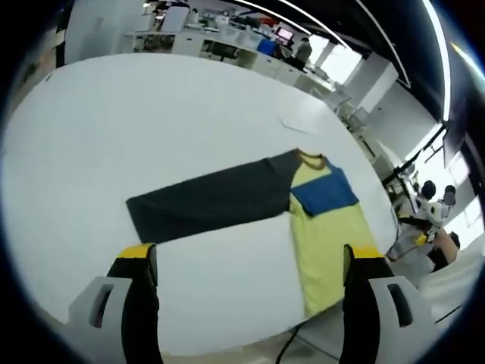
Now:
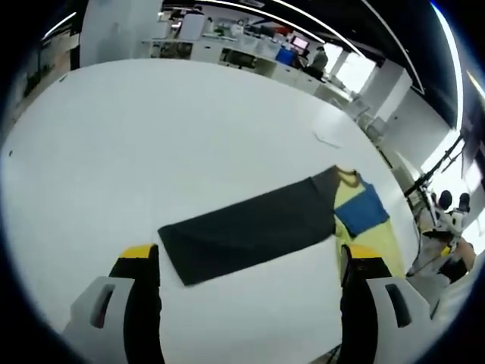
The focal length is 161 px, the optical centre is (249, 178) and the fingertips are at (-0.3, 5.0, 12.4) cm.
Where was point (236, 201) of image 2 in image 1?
[192, 176]
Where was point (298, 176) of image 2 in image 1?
[255, 157]
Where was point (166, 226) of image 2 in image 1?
[132, 198]
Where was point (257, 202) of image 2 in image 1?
[211, 178]
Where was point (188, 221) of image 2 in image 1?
[150, 193]
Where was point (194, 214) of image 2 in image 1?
[156, 188]
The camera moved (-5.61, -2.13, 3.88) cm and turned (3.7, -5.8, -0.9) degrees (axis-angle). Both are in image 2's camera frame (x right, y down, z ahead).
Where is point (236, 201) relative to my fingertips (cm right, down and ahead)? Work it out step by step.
Same point in image 1: (192, 176)
Lens distortion: too large to triangulate
Depth by eye: about 26.2 cm
Right of the camera = (x - centre x) * depth / focal length = (236 - 249) * 26.2 / 161 = -2.1 cm
Down from the camera = (y - centre y) * depth / focal length = (201 - 178) * 26.2 / 161 = 3.7 cm
Offset = (right, down, depth) - fingertips = (-2.1, 3.7, 26.2) - (-0.3, 5.0, 12.4) = (-1.8, -1.3, 13.8) cm
Between the fingers? no
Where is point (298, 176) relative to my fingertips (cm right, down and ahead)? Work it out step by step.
Same point in image 1: (255, 157)
Lens distortion: too large to triangulate
Depth by eye: about 35.7 cm
Right of the camera: about 11.4 cm
Down from the camera: about -0.4 cm
Offset = (right, down, depth) - fingertips = (11.4, -0.4, 35.7) - (-0.3, 5.0, 12.4) = (11.7, -5.4, 23.3) cm
Between the fingers? no
